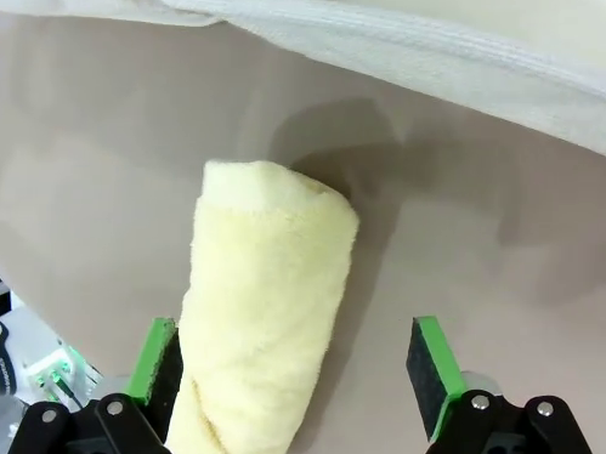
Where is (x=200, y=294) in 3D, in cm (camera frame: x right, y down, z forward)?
(-4.5, 3.0, 19.2)

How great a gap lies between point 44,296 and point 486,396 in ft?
1.447

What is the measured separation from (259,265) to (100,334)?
0.265 metres

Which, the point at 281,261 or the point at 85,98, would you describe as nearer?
the point at 281,261

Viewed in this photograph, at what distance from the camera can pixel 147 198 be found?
29.9cm

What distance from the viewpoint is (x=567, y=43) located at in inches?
6.35

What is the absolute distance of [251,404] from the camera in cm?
20.8

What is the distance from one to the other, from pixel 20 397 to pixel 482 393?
0.759 meters

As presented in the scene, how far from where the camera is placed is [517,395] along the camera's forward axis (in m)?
0.207

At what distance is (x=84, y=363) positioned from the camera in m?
0.630

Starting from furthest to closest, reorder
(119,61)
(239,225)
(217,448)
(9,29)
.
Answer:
1. (9,29)
2. (119,61)
3. (217,448)
4. (239,225)

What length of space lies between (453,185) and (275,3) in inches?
5.41

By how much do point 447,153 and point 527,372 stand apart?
121 millimetres

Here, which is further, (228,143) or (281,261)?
(228,143)

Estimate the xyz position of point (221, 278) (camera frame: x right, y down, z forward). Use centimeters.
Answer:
(-3.4, 2.2, 18.2)

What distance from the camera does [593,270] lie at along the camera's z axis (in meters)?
0.178

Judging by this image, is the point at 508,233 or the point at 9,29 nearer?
the point at 508,233

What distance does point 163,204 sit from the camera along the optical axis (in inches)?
11.52

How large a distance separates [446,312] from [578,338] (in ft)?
0.235

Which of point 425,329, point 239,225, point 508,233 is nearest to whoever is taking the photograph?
point 425,329

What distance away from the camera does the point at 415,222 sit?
0.215 meters

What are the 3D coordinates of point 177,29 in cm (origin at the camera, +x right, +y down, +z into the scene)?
(-8.1, -12.6, 25.7)

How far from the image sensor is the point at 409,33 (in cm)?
8.3
